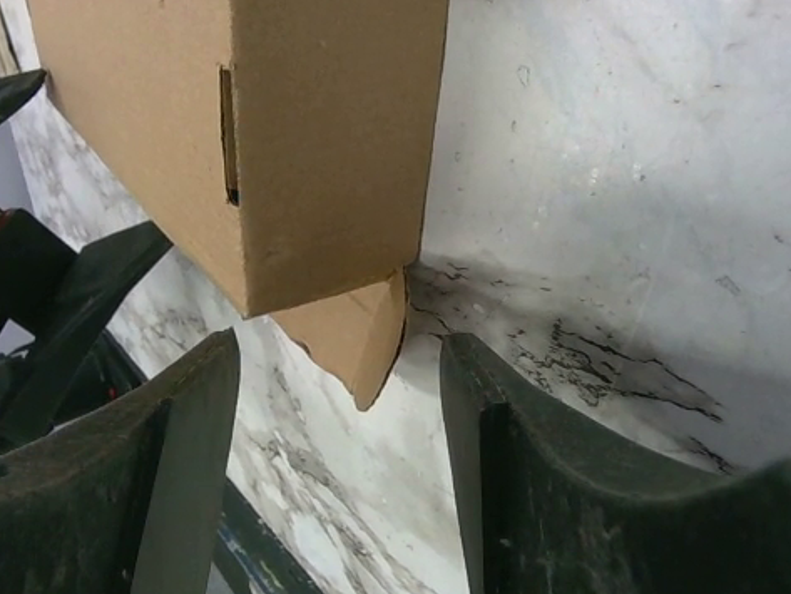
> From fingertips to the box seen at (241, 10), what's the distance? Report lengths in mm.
72 mm away.
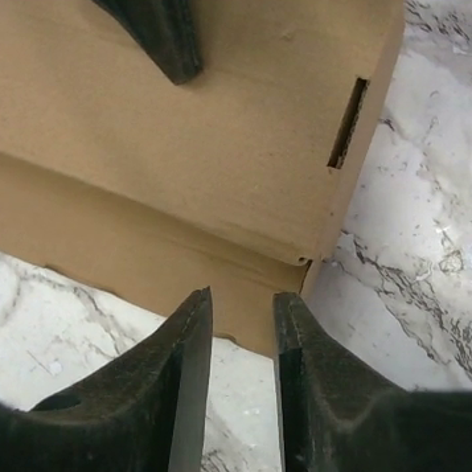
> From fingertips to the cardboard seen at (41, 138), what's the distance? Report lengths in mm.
100 mm away.
